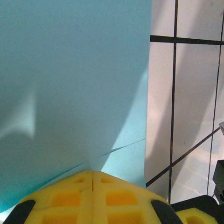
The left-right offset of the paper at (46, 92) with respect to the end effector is 1.7 centimetres left.
